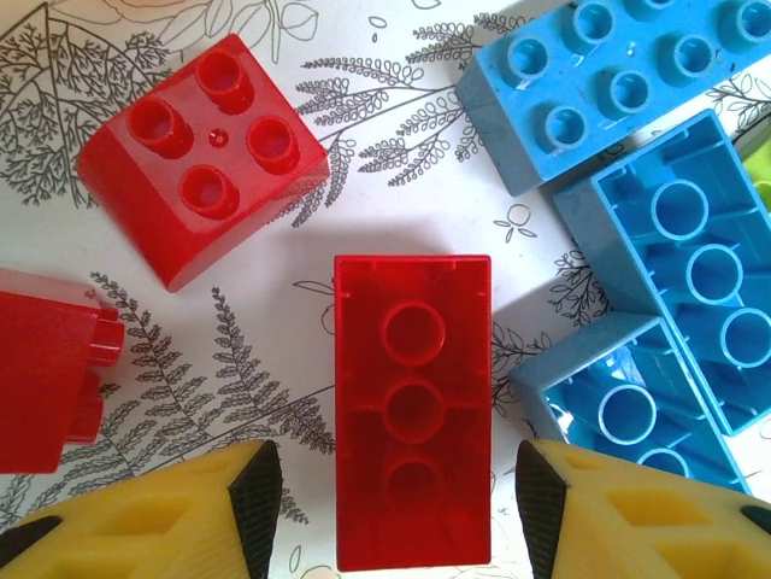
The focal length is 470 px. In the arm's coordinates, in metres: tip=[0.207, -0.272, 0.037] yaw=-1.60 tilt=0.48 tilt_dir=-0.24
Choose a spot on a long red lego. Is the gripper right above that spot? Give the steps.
Long red lego: pixel (412, 410)
Going straight down, the gripper lands at: (398, 462)
Gap right in the image ~ 0.003 m
Gap up in the image ~ 0.011 m
Image right, in the arm's axes = (cos(yaw), sin(yaw)) = (cos(-1.60), sin(-1.60)) = (-0.029, -1.000)
Image up, in the arm's axes = (-sin(yaw), cos(yaw)) = (1.000, -0.029)
Move = gap right * image right + gap up * image up = 0.003 * (-0.029, -1.000) + 0.011 * (1.000, -0.029) = (0.011, -0.003) m
Goal = tip + move = (0.207, -0.272) + (0.011, -0.003) = (0.218, -0.275) m
Distance to move = sqrt(0.011**2 + (-0.003)**2) = 0.011 m
Lined up (within 0.02 m)? 0.011 < 0.02, so yes
